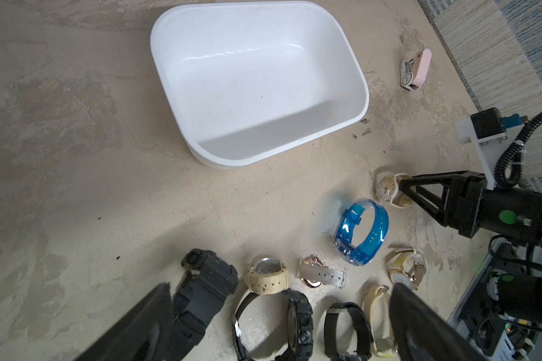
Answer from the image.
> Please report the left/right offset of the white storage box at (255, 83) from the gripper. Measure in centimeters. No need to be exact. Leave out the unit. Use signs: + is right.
-3
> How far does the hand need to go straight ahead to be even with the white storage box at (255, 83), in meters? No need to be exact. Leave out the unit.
0.26
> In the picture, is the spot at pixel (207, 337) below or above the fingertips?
below
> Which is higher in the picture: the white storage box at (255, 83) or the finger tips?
the white storage box at (255, 83)
